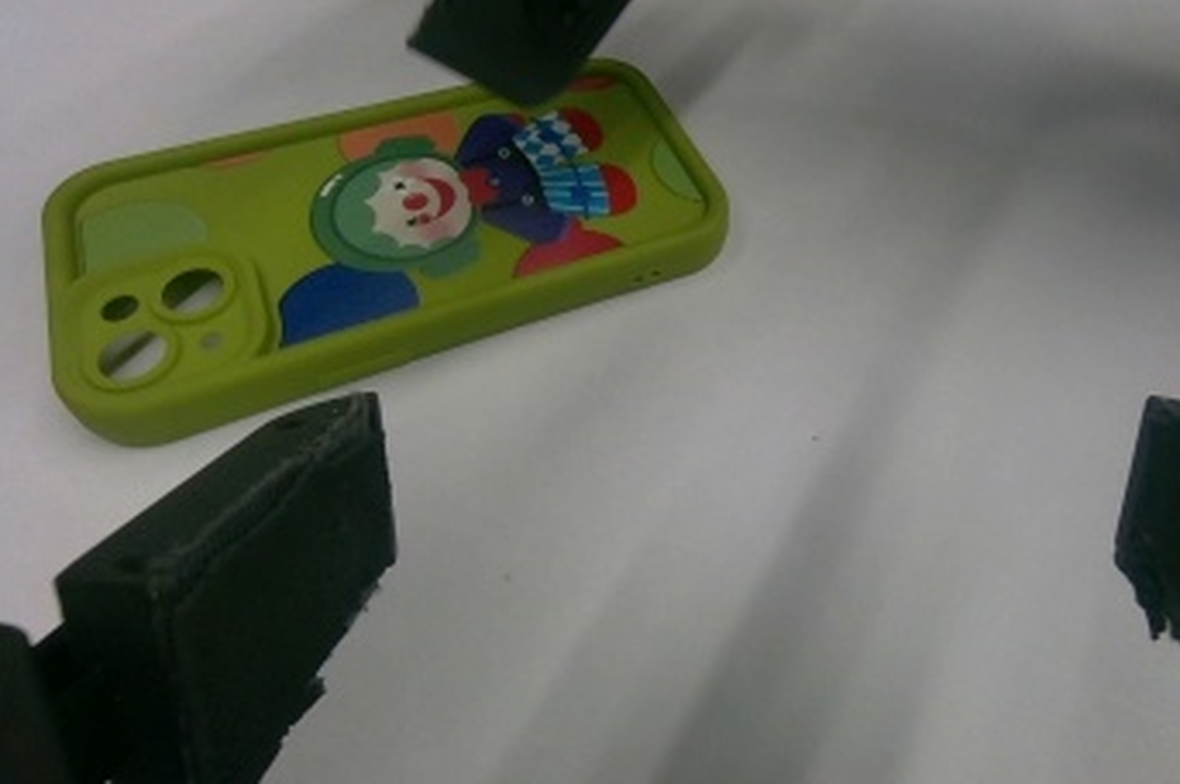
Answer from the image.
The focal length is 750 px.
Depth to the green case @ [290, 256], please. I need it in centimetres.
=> 16.8 cm.
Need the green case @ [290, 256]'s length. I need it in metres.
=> 0.148 m.
